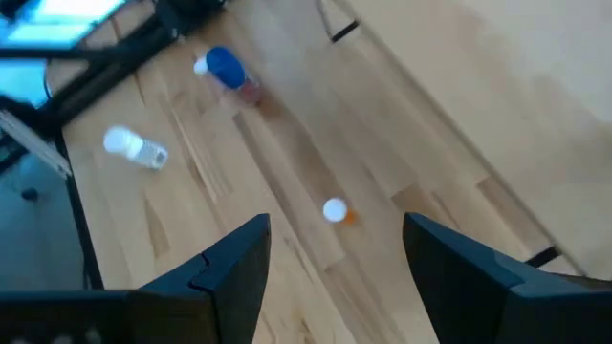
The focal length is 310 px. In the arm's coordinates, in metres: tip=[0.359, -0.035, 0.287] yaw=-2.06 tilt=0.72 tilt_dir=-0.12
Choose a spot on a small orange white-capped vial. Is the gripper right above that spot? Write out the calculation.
Small orange white-capped vial: pixel (334, 210)
Where the gripper would land: (395, 258)
Gap right in the image ≈ -0.061 m
Gap up in the image ≈ 0.050 m
Image right, in the arm's axes = (cos(yaw), sin(yaw)) = (cos(-2.06), sin(-2.06)) = (-0.470, -0.883)
Image up, in the arm's axes = (-sin(yaw), cos(yaw)) = (0.883, -0.470)
Move = gap right × image right + gap up × image up = -0.061 × (-0.470, -0.883) + 0.050 × (0.883, -0.470) = (0.073, 0.030) m
New position = tip + move = (0.359, -0.035) + (0.073, 0.030) = (0.432, -0.005) m
Length of the move = √(0.073² + 0.030²) = 0.079 m
Lined up (within 0.02 m)? 0.079 ≥ 0.02, so no
